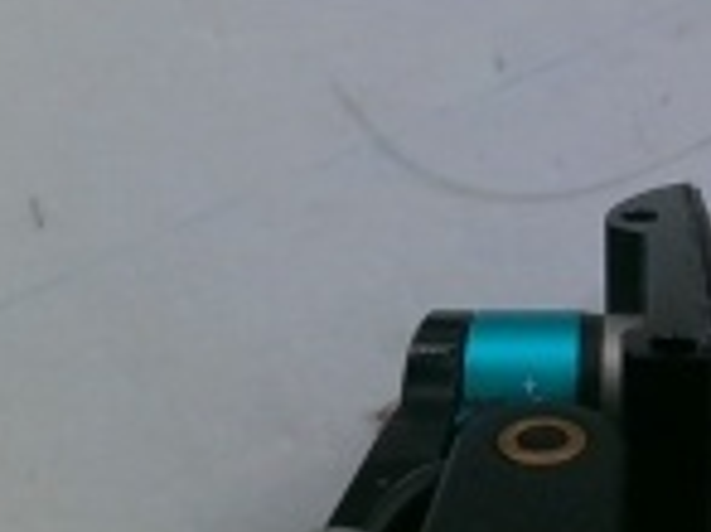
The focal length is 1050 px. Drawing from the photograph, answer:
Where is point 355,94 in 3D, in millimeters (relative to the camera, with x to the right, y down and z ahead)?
(0, -25, 157)

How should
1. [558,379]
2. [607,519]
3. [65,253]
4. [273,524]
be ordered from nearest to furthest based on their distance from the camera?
[607,519]
[558,379]
[273,524]
[65,253]

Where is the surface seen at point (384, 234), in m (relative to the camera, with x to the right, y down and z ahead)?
(0.004, -0.004, 0.142)

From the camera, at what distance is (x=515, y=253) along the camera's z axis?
13.7cm

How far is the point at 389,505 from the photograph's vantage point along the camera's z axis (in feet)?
0.246

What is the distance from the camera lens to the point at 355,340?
0.134 metres

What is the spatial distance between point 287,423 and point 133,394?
0.063 feet

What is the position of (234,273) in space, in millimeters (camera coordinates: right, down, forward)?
(-15, 1, 142)

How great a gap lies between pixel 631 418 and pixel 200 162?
91mm

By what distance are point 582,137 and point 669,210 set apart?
5.1 cm

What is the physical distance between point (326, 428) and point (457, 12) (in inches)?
2.81

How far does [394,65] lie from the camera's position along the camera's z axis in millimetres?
160

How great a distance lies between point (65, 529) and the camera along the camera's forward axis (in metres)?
0.126

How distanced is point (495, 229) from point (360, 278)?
0.019 m

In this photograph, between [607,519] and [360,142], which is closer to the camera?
[607,519]

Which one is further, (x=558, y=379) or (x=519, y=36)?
(x=519, y=36)

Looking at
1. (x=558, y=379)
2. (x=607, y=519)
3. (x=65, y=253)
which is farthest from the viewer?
(x=65, y=253)

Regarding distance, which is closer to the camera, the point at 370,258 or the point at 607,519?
the point at 607,519

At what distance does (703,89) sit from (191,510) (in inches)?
3.51

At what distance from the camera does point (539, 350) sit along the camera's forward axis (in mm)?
84

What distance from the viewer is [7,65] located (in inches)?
6.71

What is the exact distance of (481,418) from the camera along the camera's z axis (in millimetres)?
73

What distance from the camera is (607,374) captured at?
0.267 feet
